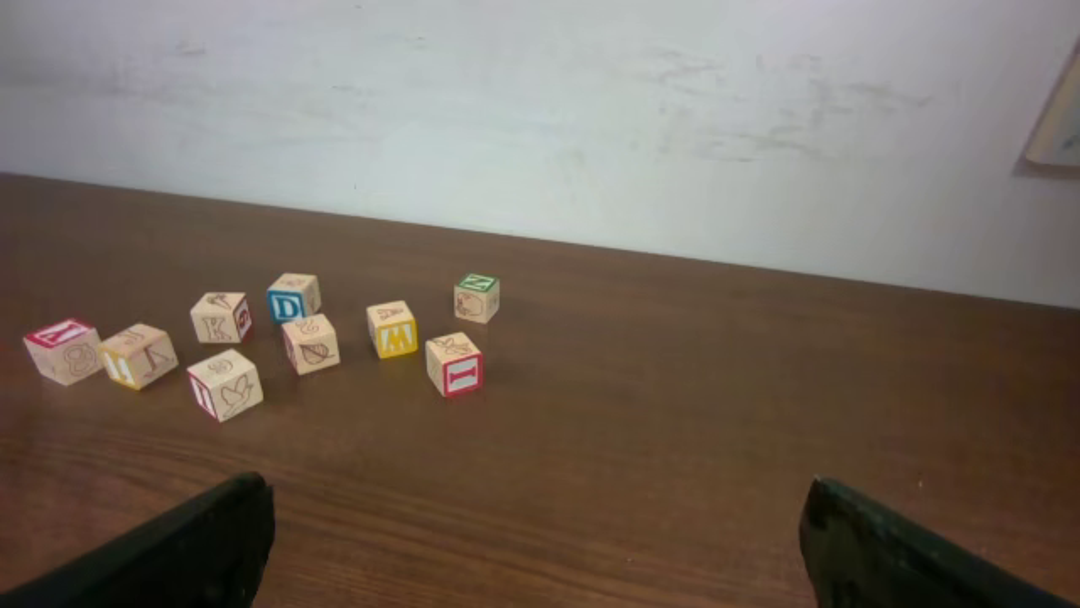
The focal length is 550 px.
Q1. Is the breadth of the yellow-marked block at (392,321) smaller than 0.02m?
A1. No

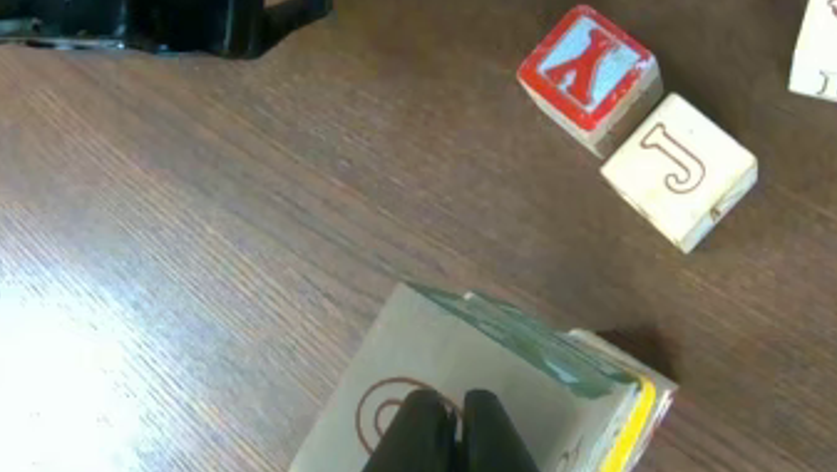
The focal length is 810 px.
Q2. Is the breadth of the light-wood block at (681,167) smaller than 0.01m?
A2. No

